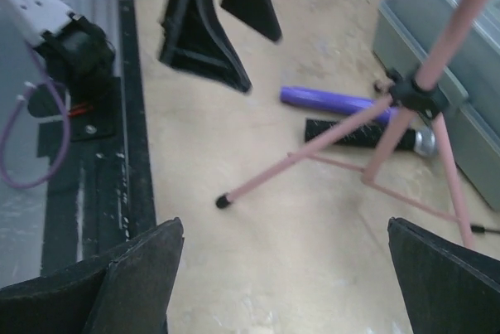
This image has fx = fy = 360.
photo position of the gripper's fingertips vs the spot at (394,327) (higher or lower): Higher.
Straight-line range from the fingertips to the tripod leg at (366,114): 27 cm.
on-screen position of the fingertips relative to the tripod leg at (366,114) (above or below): Below.
